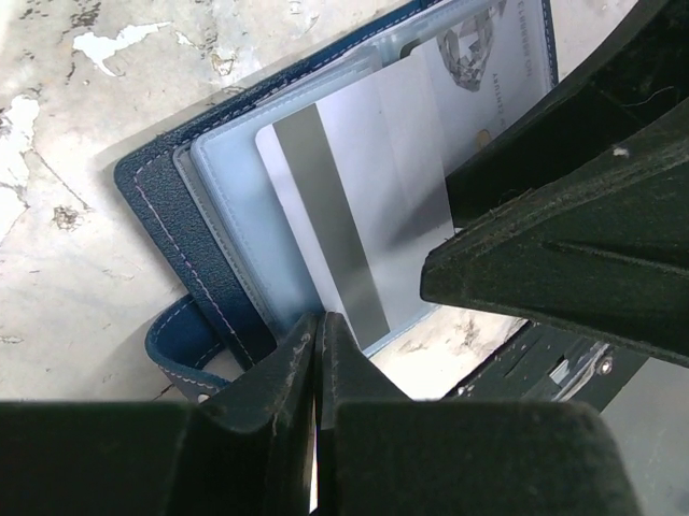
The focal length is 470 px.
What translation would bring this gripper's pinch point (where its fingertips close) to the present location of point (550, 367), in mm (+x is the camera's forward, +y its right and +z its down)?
(115, 125, 42)

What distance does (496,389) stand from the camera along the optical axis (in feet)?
0.786

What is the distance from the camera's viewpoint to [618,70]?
4.94 inches

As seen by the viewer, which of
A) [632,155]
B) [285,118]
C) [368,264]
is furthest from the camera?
[368,264]

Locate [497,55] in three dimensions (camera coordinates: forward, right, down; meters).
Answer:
(0.156, 0.051, -0.068)

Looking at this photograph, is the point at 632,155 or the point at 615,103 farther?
the point at 615,103

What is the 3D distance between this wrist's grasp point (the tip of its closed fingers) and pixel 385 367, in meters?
0.049

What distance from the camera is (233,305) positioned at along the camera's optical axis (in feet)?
0.431

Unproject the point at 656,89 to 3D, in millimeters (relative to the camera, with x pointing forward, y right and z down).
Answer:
(126, 85, -46)

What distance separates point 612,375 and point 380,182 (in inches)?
10.19

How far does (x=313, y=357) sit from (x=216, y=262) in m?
0.039

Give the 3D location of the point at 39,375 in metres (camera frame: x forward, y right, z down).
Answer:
(0.114, -0.076, 0.029)

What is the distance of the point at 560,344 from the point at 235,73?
0.230 metres

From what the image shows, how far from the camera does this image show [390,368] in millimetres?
186

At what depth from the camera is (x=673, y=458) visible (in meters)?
0.460

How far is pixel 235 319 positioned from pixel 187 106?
0.191ft

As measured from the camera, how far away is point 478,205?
15.7 cm

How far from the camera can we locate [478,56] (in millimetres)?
152

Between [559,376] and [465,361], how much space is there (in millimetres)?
92

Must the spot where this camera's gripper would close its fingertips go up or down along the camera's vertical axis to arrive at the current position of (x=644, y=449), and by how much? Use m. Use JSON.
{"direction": "down", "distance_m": 0.147}

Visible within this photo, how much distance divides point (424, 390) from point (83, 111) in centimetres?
16.6

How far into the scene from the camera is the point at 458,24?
0.473ft

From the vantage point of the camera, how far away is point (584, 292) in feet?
0.391

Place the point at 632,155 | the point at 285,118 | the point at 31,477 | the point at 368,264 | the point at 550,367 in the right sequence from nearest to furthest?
the point at 31,477 → the point at 632,155 → the point at 285,118 → the point at 368,264 → the point at 550,367

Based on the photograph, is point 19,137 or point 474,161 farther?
point 474,161

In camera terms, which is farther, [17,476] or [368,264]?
[368,264]

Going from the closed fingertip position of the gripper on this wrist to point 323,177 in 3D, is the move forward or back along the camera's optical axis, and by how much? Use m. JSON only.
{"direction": "back", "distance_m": 0.018}
